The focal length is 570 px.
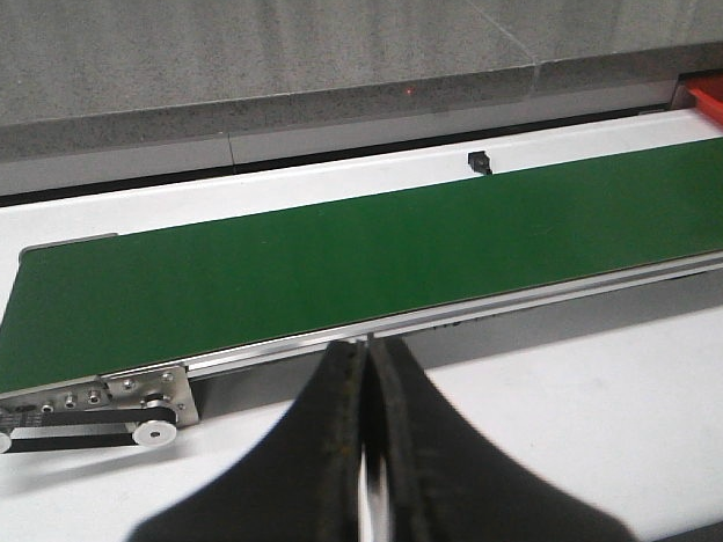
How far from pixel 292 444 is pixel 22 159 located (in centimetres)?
65.3

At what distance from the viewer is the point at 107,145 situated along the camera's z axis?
2.023 ft

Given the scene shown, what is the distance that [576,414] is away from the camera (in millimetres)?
423

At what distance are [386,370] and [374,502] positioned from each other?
0.024 meters

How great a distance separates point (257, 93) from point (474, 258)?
12.74 inches

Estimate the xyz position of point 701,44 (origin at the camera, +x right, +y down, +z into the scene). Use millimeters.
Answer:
(420, -280, 696)

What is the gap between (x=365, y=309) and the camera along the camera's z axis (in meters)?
0.414

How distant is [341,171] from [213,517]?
0.627m

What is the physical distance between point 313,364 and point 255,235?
0.388ft

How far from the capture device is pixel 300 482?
0.070 m

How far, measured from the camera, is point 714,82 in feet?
2.452

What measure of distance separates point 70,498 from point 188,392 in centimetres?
10.0

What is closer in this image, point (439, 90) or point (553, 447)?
point (553, 447)

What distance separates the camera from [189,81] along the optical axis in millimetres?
643

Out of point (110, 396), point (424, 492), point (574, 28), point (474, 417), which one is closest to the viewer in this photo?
point (424, 492)

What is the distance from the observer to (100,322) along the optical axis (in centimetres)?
41.3

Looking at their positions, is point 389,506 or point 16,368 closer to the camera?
point 389,506

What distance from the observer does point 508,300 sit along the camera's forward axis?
42.5 centimetres

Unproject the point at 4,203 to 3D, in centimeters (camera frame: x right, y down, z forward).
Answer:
(-39.9, -7.6, 63.8)

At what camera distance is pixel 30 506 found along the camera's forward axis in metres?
0.385

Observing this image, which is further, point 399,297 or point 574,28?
point 574,28

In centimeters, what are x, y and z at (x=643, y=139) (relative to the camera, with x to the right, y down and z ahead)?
(35.2, -16.4, 70.7)

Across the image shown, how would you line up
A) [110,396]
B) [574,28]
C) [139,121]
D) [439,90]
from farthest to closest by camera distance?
[574,28], [439,90], [139,121], [110,396]
